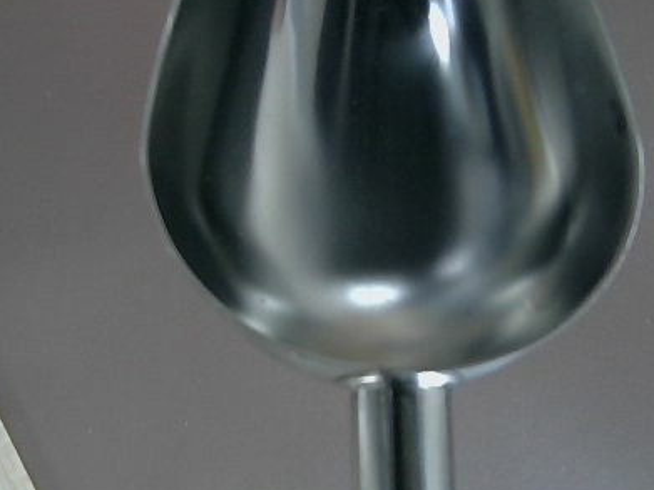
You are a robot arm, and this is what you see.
more remote of the spot at (94, 34) and the spot at (410, 341) - The spot at (94, 34)
depth to the spot at (368, 321) - 11.2cm
distance camera to the spot at (641, 0) - 37.1cm
the spot at (29, 116)/the spot at (505, 148) closer to camera - The spot at (505, 148)
dist the spot at (94, 34) to the spot at (410, 341) - 29.2cm
the spot at (405, 350) distance from viewpoint - 10.6cm
the spot at (505, 148)–the spot at (29, 116) distance - 28.6cm
